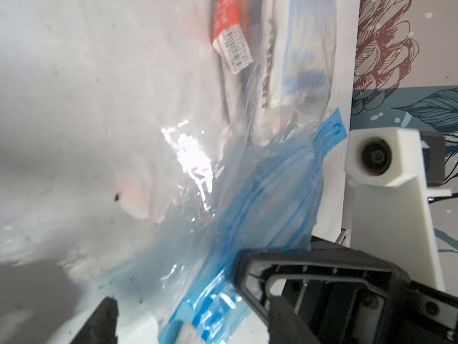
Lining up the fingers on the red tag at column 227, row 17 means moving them 1.9 centimeters right and 8.1 centimeters up.
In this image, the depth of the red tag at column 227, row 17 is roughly 14.2 centimeters.
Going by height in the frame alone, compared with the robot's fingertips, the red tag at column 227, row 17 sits higher.
